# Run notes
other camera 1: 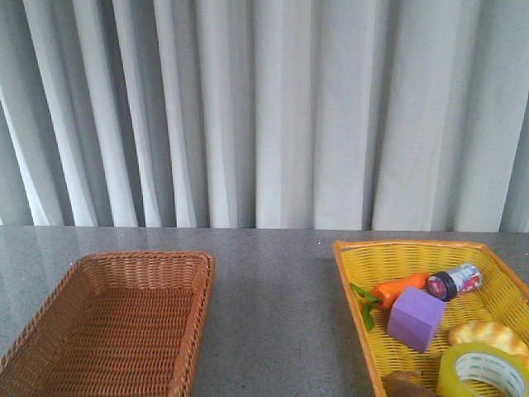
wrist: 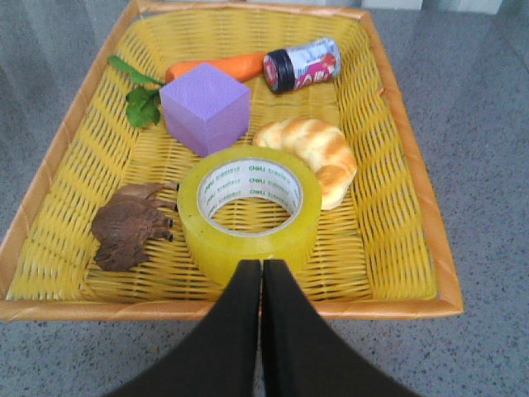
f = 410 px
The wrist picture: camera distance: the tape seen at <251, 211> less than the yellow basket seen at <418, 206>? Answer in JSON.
{"result": false}
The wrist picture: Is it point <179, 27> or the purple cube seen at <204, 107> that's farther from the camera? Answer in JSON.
{"result": "point <179, 27>"}
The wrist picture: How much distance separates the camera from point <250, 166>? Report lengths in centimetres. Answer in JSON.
{"result_cm": 34.1}
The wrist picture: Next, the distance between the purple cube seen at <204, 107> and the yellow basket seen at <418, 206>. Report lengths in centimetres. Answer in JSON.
{"result_cm": 19.7}
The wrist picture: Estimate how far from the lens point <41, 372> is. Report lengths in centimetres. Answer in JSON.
{"result_cm": 27.4}
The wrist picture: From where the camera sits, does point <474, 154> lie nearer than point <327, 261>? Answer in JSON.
{"result": false}
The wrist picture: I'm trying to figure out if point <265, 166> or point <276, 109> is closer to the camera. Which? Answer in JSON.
{"result": "point <265, 166>"}
